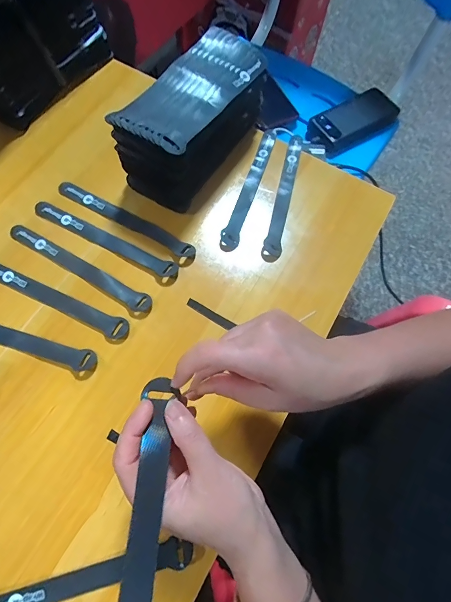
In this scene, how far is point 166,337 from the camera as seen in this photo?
385mm

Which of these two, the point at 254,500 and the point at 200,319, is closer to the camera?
the point at 254,500

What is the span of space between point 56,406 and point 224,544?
22.7cm

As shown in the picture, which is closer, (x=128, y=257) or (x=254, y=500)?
(x=254, y=500)

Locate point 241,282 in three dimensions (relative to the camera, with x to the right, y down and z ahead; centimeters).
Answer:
(2.0, -2.4, 42.1)

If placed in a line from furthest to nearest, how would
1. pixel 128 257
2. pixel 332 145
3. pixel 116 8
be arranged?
pixel 116 8 > pixel 332 145 > pixel 128 257

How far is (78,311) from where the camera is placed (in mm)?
388

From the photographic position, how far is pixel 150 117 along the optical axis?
0.364m

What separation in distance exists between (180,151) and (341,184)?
0.242 metres

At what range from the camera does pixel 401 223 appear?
3.732 feet

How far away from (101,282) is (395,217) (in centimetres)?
107.2

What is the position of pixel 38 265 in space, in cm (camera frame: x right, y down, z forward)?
(-22.8, -4.3, 40.8)

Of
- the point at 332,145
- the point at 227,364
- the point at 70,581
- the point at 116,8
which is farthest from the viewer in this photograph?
the point at 116,8

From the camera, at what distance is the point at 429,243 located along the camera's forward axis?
1.132 meters

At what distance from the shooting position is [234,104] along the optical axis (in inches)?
16.34

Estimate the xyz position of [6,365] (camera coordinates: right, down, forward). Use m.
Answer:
(-0.238, 0.070, 0.364)

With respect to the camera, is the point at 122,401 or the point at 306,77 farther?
the point at 306,77

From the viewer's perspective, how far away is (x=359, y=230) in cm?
46.4

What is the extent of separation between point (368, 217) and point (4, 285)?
0.480 m

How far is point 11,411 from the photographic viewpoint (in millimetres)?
348

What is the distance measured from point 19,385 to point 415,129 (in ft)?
5.822

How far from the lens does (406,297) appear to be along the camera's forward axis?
1.032m

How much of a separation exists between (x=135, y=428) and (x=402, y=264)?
1070 mm
